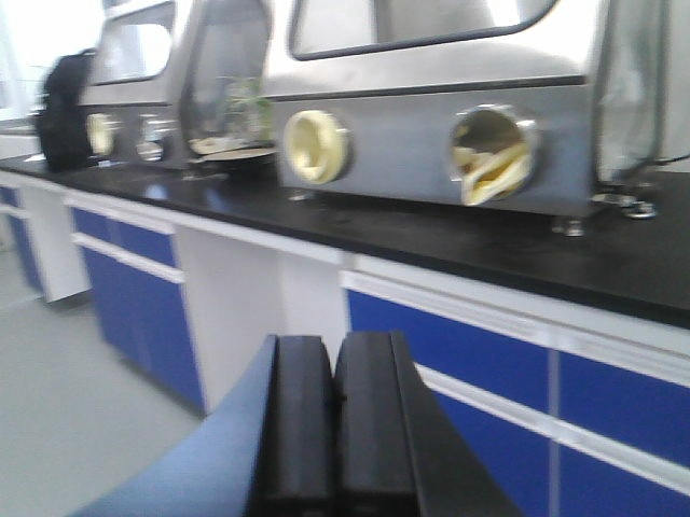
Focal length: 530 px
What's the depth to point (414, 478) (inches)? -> The estimated depth of point (414, 478) from the camera is 3.1 in.
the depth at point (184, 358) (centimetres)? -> Point (184, 358) appears at a camera distance of 160.5 cm.
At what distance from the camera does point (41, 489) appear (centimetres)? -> In camera coordinates, point (41, 489) has a depth of 147.4 cm.
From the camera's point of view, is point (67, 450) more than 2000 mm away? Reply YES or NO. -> NO
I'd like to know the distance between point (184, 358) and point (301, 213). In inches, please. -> The distance of point (184, 358) from point (301, 213) is about 30.2 in.
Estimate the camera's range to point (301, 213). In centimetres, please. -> Point (301, 213) has a depth from the camera of 108.3 cm.
